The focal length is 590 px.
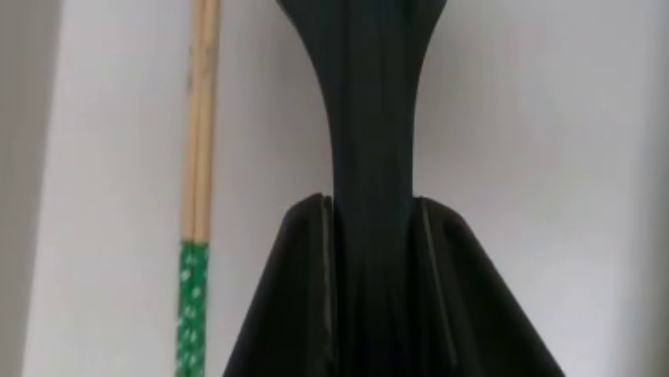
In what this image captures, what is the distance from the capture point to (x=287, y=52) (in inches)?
12.25

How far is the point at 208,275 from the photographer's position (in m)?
0.31

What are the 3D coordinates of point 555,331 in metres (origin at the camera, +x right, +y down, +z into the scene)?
(0.116, 0.075, 0.303)

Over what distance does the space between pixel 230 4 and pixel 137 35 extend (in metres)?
0.05

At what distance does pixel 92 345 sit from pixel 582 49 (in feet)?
1.00

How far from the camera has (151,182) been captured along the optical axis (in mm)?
316

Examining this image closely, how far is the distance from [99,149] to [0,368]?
0.13 metres

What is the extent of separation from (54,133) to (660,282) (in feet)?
1.06

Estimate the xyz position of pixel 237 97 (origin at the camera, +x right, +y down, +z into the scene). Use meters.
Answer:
(-0.052, -0.048, 0.313)

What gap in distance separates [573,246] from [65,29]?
289mm

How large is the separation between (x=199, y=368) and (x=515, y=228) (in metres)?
0.18

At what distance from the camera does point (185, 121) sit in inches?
12.53

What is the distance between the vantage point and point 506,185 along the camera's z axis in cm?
30.8

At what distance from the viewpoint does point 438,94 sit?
31.3cm

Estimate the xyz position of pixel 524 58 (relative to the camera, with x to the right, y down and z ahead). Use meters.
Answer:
(0.099, -0.067, 0.310)

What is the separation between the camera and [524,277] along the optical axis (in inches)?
12.02

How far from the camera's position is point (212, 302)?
12.21 inches

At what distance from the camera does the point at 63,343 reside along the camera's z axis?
1.027ft
